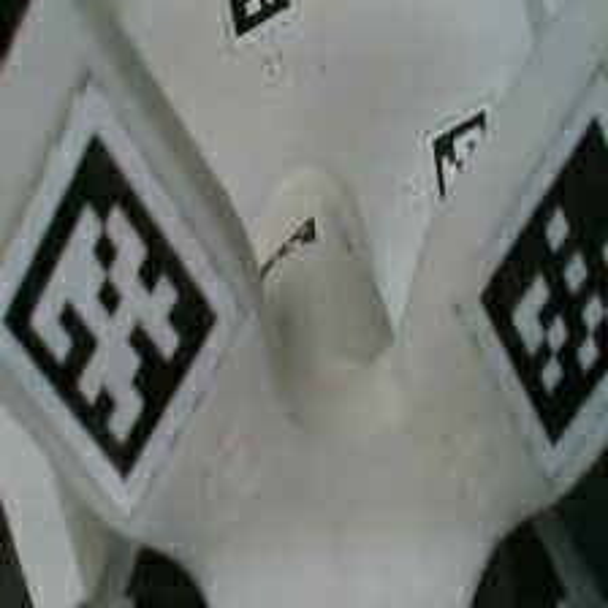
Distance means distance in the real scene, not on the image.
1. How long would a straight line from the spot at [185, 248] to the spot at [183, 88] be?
0.119 metres.
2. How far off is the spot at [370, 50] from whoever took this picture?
0.160 metres.
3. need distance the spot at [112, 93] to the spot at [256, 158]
0.119 metres.
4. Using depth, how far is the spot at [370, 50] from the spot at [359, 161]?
0.023 metres.
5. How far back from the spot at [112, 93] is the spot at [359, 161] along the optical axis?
0.120 metres.
